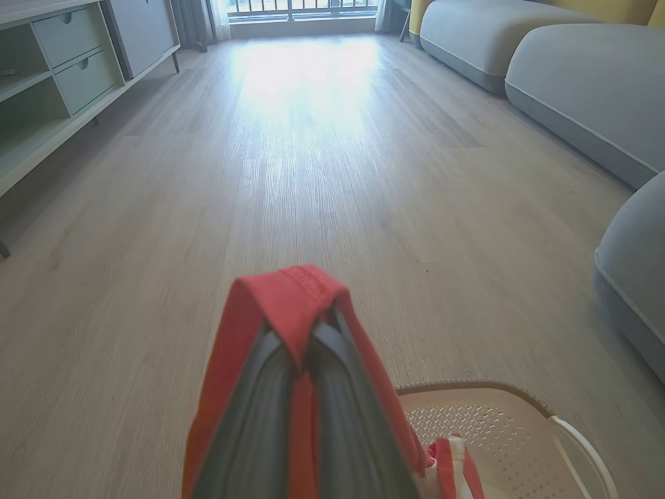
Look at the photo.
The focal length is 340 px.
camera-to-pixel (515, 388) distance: 0.4 m
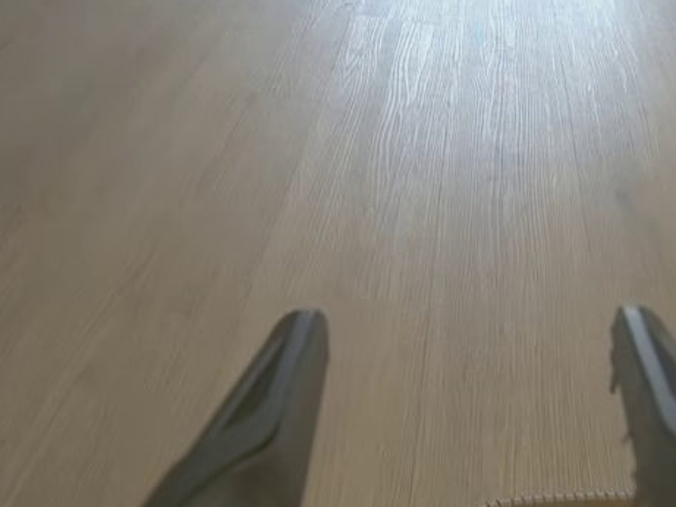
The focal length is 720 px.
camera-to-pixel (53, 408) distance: 0.7 m
